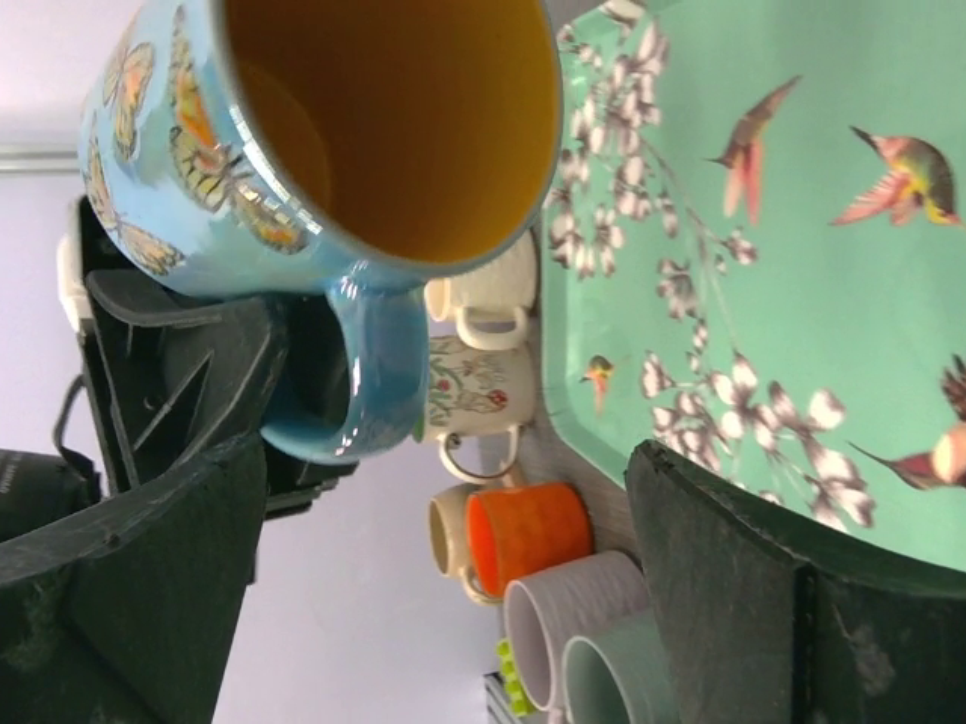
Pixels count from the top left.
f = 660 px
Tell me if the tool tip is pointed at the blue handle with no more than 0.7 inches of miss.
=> No
